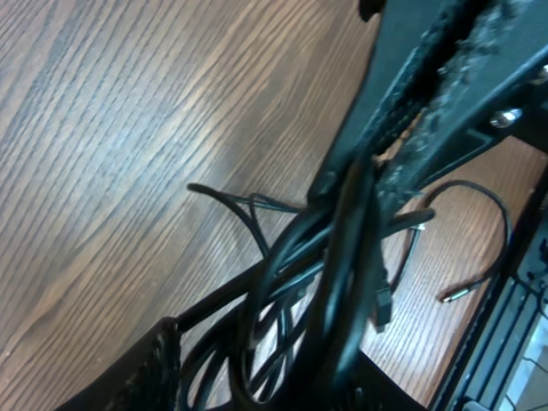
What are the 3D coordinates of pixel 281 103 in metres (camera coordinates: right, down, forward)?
(0.006, -0.093, 0.338)

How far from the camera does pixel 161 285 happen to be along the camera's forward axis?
0.989 feet

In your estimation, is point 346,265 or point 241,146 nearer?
point 346,265

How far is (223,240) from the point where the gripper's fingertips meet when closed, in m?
0.23

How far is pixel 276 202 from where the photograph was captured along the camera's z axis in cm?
33.3

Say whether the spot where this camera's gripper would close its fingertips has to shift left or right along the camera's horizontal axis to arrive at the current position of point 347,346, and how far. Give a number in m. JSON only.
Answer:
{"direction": "right", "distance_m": 0.021}

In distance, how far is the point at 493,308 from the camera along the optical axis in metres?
0.39

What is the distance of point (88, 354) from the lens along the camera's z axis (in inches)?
11.12

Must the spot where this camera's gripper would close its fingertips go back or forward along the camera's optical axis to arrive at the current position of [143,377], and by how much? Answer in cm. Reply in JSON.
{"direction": "back", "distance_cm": 3.1}

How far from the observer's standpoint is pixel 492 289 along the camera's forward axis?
15.84 inches

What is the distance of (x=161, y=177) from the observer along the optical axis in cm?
30.3

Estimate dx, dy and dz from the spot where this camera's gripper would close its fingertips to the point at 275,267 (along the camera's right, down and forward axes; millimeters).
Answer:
(7, -15, 16)

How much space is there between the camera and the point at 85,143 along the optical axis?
284 mm

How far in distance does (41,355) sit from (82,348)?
0.03 metres

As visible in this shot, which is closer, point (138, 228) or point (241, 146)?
point (138, 228)

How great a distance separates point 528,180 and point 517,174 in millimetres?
16

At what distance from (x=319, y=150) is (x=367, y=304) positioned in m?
0.28

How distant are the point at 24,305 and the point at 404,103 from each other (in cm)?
29.9

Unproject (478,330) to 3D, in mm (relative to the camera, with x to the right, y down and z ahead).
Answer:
(210, 128, 391)

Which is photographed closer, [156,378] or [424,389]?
[156,378]

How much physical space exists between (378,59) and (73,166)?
26.4 cm

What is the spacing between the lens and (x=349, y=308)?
0.261 feet

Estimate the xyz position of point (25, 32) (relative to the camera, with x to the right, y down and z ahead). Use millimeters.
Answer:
(-191, -133, 272)

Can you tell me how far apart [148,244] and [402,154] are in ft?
0.82

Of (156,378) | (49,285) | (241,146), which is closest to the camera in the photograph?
(156,378)

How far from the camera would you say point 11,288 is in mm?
266

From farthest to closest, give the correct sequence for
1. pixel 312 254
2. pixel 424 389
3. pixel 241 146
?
1. pixel 424 389
2. pixel 241 146
3. pixel 312 254
